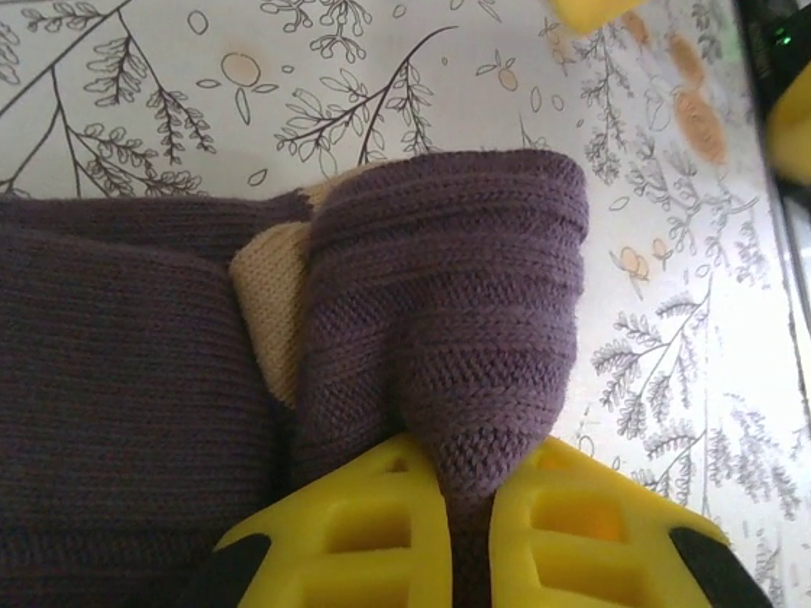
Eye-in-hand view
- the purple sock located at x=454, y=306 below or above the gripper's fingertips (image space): Above
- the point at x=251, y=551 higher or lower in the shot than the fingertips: Lower
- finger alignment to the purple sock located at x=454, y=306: Left 0.2 centimetres / up 3.1 centimetres
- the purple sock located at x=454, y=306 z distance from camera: 7.9 centimetres
